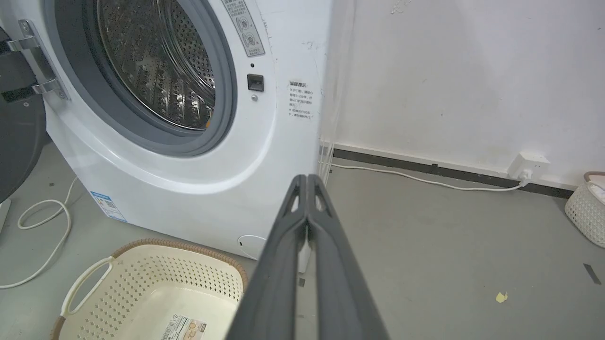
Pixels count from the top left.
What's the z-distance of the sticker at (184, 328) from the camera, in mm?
Depth: 492 millimeters.
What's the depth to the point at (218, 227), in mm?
Maybe 542 millimeters.
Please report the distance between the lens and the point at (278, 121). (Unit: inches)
Depth: 12.8 inches.
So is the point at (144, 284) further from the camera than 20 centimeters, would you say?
Yep
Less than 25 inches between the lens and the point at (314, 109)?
Yep
